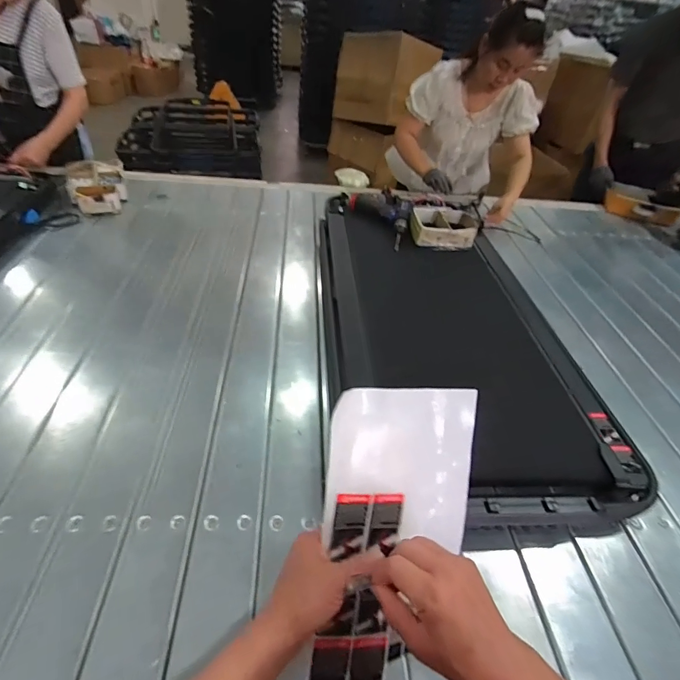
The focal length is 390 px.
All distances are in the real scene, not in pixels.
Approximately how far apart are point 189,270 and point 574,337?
43.90 inches

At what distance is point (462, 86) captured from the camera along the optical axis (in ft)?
4.699

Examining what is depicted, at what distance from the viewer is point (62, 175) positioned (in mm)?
1354

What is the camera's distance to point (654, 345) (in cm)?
106.0

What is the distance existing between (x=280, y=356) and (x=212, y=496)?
0.347m

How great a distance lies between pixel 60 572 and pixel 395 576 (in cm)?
50.2

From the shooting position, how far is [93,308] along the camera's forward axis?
0.978 metres

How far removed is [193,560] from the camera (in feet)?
1.887

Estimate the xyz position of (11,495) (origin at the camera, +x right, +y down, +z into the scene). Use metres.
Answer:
(-0.524, 0.246, 0.613)

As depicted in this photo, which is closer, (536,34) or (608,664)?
(608,664)

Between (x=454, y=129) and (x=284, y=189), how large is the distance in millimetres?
714

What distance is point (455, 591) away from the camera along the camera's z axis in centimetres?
30.1

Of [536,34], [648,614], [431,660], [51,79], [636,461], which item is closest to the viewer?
[431,660]

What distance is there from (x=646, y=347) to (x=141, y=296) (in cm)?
132.4

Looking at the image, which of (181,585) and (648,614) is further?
(648,614)

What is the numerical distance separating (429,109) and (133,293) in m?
1.240

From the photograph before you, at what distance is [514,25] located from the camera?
1204 millimetres

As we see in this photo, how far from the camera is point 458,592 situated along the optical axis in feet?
0.988

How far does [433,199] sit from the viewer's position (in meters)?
1.439

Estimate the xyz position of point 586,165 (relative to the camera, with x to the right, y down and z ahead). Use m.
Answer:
(1.284, -0.921, 2.079)

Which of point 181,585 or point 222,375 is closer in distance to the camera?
point 181,585

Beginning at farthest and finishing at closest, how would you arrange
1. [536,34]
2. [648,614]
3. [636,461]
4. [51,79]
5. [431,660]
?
[51,79], [536,34], [636,461], [648,614], [431,660]

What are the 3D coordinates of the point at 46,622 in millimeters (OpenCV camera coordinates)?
(-378, 361, 505)
